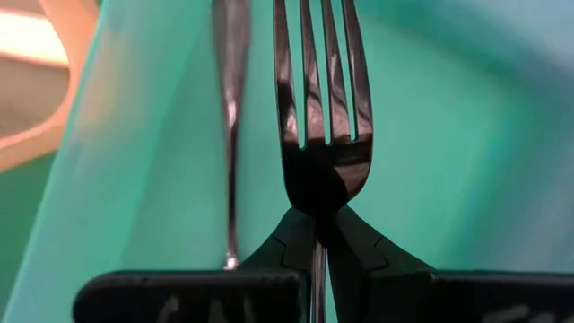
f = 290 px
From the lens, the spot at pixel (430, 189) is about 0.167 m away.
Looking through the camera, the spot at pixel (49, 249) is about 0.149 m away.
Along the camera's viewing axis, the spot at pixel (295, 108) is 0.087 m out.
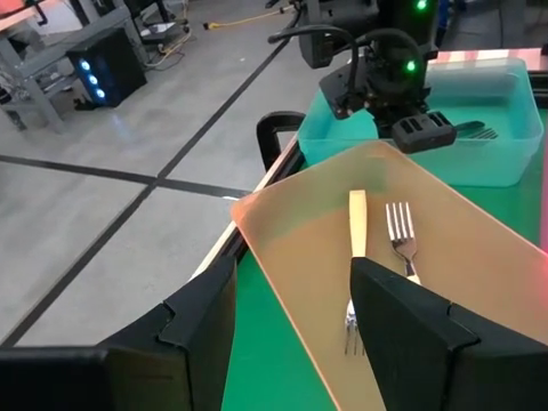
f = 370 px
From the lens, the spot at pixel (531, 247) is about 0.275 m away.
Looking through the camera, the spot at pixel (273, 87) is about 2.665 m away.
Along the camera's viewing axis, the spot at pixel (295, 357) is 0.321 m out.
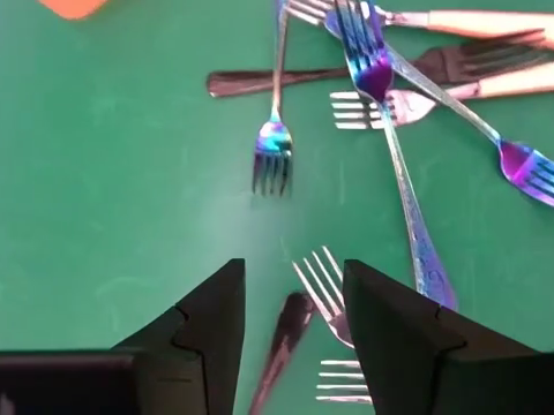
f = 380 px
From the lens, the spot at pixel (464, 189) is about 0.238 m away.
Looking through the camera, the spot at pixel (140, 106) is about 0.263 m away.
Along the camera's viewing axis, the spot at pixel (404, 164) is 0.242 m out.
